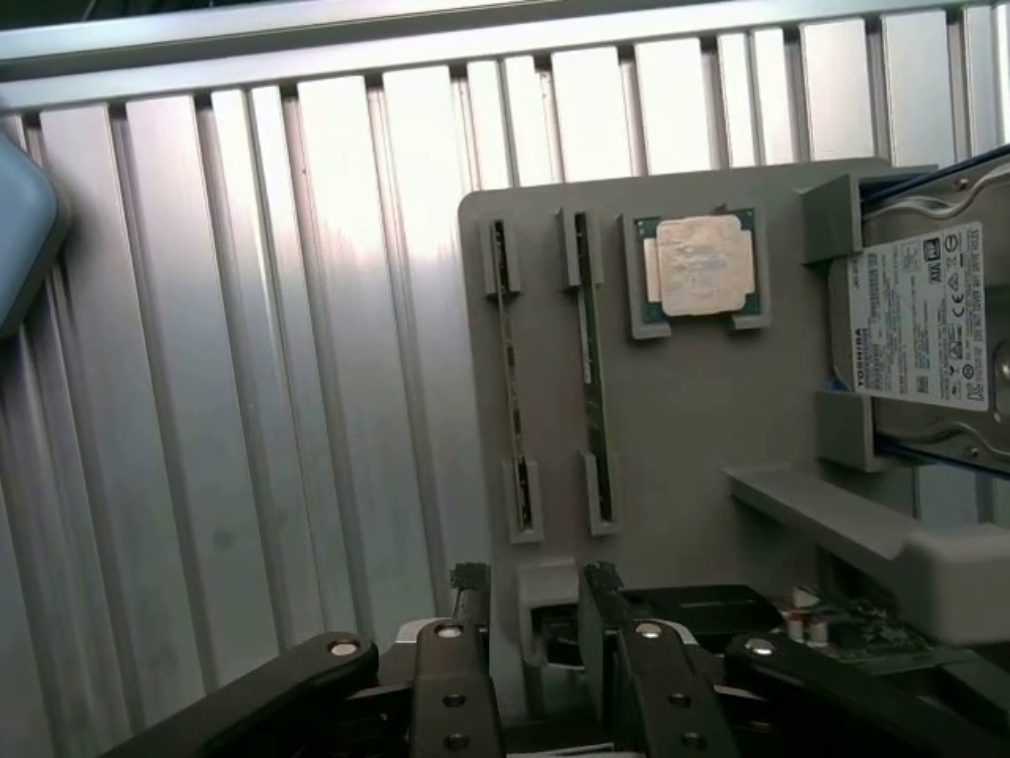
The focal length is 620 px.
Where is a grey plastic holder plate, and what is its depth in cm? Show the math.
Position in the image: (703, 398)
Endpoints: (479, 418), (823, 386)
Size in pixels = sqrt((823 - 479)^2 + (418 - 386)^2) = 345 px
Physical size: about 16.5 cm
Distance from the camera = focal length * physical size / size in pixels = 620 * 16.5 / 345 = 29.7 cm
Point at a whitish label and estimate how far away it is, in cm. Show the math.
Position in the image: (917, 296)
Endpoints: (914, 237), (921, 402)
Size in pixels = sqrt((921 - 914)^2 + (402 - 237)^2) = 165 px
Physical size: about 6.1 cm
Distance from the camera = focal length * physical size / size in pixels = 620 * 6.1 / 165 = 22.9 cm
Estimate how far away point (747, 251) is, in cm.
27.8
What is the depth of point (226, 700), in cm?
8.5
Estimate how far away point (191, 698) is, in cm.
30.7
